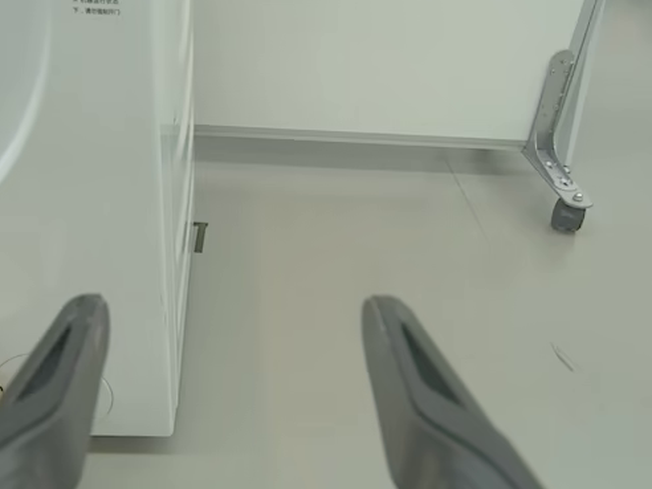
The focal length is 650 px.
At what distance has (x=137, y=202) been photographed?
1.416ft

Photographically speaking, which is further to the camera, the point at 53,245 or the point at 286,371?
the point at 286,371

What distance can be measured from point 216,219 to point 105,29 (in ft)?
1.934

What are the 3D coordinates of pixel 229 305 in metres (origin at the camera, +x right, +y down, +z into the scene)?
(-0.118, 0.074, 0.790)

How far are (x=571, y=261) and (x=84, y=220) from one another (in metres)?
0.739

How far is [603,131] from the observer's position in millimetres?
1378

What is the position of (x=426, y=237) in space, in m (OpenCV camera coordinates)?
(0.138, -0.010, 0.984)

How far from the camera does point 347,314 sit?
0.804m

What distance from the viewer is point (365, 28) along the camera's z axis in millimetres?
977

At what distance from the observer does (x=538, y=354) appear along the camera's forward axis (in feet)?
2.630

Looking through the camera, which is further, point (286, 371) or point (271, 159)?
point (271, 159)

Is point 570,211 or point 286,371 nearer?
point 286,371

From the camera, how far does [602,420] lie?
0.730 metres

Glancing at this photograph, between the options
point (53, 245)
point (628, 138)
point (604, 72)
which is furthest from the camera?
point (604, 72)

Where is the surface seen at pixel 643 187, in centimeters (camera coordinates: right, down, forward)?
(51.8, -9.5, 119.7)

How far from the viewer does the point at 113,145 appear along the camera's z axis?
404mm

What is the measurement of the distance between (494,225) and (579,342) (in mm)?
248

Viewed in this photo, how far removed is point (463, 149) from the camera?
1128mm

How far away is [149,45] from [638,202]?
98.3 cm

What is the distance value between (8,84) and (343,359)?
0.478 m

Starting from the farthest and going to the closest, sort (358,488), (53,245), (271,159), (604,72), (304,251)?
(604,72), (271,159), (304,251), (358,488), (53,245)

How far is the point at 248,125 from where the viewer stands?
40.99 inches

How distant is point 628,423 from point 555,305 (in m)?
0.189
